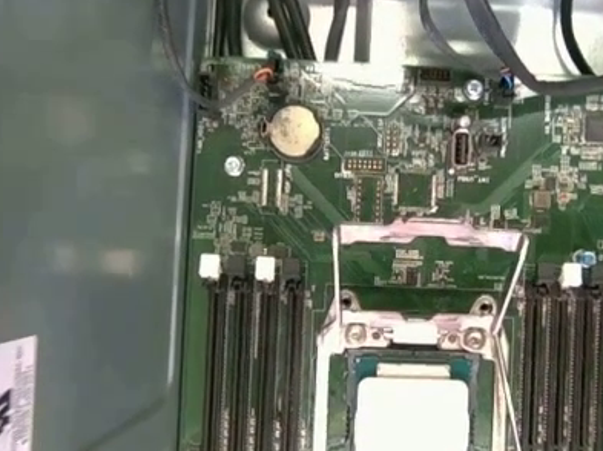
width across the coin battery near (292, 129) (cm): 2.3
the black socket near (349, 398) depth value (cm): 23.6
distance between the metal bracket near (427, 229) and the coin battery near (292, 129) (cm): 6.6
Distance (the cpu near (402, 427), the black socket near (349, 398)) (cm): 2.3
